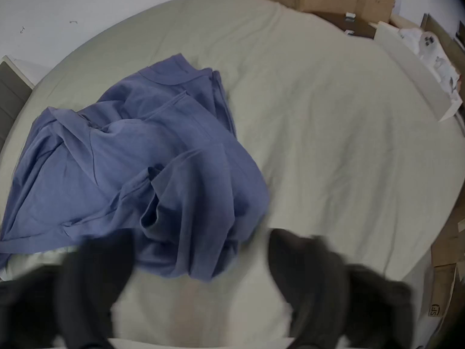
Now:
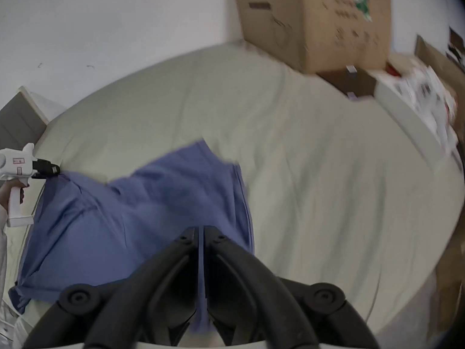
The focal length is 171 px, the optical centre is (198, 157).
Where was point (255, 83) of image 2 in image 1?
[244, 14]
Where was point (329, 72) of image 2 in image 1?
[325, 12]
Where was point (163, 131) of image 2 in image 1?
[141, 58]
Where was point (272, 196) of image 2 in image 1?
[258, 101]
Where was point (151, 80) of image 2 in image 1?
[136, 23]
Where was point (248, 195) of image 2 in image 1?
[229, 100]
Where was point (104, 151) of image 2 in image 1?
[82, 88]
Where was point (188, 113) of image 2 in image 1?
[169, 40]
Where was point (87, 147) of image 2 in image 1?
[67, 90]
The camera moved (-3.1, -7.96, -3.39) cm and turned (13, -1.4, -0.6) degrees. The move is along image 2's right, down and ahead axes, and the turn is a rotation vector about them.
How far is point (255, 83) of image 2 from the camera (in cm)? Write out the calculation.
Same point in image 1: (244, 14)
Lens distortion: too large to triangulate
Depth ≈ 44.8 cm
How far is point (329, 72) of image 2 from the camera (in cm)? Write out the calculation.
Same point in image 1: (325, 12)
Lens distortion: too large to triangulate
Depth ≈ 41.6 cm
